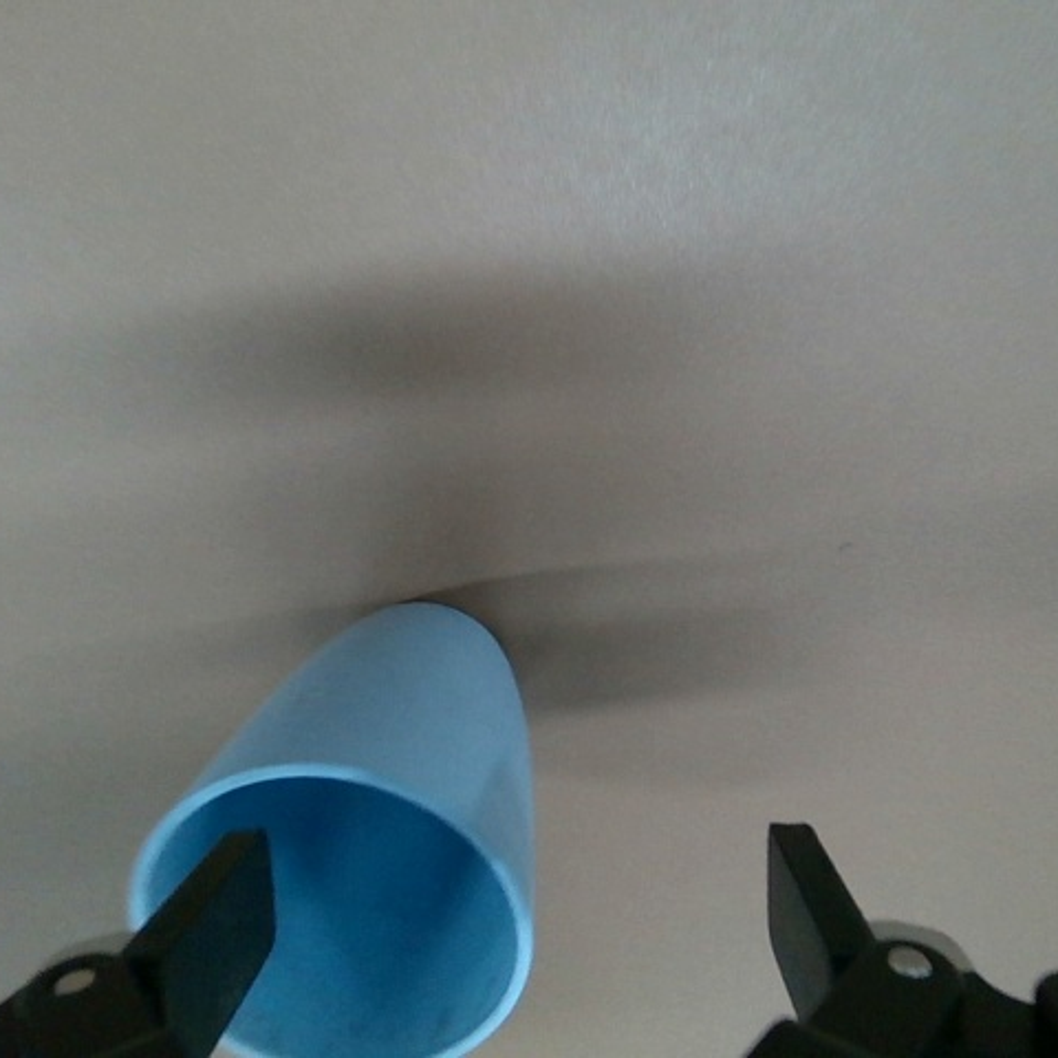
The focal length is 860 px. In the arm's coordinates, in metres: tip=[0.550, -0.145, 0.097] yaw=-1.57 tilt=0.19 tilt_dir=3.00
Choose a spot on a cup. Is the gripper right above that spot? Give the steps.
Cup: at (382, 770)
Where the gripper would land: (520, 842)
Offset right in the picture ≈ -0.023 m
Offset up in the picture ≈ 0.021 m
Picture right, in the arm's axes = (cos(yaw), sin(yaw)) = (cos(-1.57), sin(-1.57)) = (0.001, -1.000)
Picture up, in the arm's axes = (-sin(yaw), cos(yaw)) = (1.000, 0.001)
Move = offset right × picture right + offset up × picture up = -0.023 × (0.001, -1.000) + 0.021 × (1.000, 0.001) = (0.021, 0.023) m
Goal = tip + move = (0.550, -0.145) + (0.021, 0.023) = (0.571, -0.122) m
Length of the move = √(0.021² + 0.023²) = 0.031 m
Lined up (within 0.02 m)? 0.031 ≥ 0.02, so no
